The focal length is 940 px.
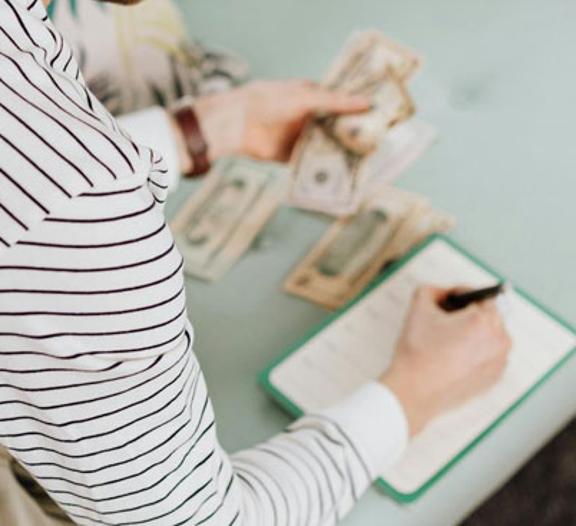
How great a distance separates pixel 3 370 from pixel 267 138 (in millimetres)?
784

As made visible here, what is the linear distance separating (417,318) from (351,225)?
0.23m

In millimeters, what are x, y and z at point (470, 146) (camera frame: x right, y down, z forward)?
(262, -166, 1368)

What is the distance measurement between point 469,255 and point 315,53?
48 cm

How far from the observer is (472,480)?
43.6 inches

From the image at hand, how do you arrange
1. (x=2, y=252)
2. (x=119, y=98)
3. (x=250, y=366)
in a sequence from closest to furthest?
(x=2, y=252) → (x=250, y=366) → (x=119, y=98)

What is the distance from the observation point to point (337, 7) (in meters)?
1.59

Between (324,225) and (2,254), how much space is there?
0.75m

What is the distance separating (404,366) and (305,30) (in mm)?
721

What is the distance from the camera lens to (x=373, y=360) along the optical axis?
1145 millimetres

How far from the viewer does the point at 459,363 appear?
103 cm

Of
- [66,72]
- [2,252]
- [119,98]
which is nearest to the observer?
[2,252]

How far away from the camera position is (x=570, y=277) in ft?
4.00

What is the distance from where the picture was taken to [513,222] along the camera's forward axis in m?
1.27

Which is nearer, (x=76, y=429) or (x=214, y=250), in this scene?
(x=76, y=429)

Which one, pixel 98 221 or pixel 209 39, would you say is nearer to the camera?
pixel 98 221

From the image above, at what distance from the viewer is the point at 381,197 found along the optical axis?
1.32 meters

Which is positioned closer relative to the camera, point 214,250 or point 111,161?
point 111,161

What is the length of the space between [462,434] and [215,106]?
572 millimetres

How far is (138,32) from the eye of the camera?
1.40 meters

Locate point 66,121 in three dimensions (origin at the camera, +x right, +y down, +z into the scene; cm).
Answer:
(-14, -9, 62)

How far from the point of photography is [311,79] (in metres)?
1.48

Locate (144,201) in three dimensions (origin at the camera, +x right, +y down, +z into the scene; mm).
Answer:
(-98, -42, 638)
